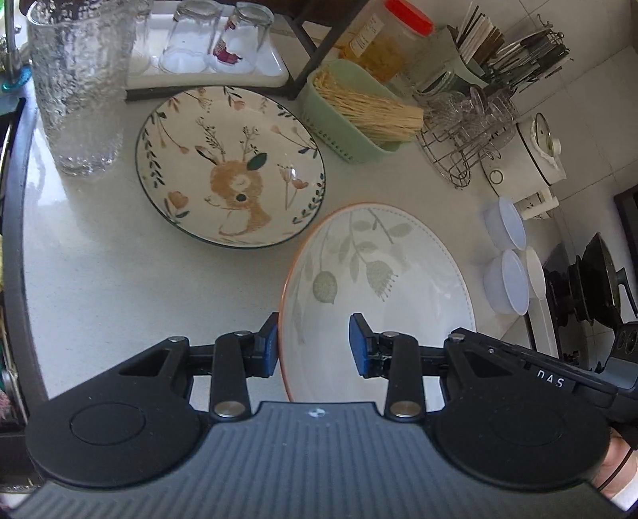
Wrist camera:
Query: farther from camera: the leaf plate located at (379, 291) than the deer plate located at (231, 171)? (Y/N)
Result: N
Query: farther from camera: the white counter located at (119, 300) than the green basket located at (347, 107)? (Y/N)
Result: N
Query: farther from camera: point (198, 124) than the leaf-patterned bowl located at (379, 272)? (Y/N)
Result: Y
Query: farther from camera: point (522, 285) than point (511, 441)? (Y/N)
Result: Y
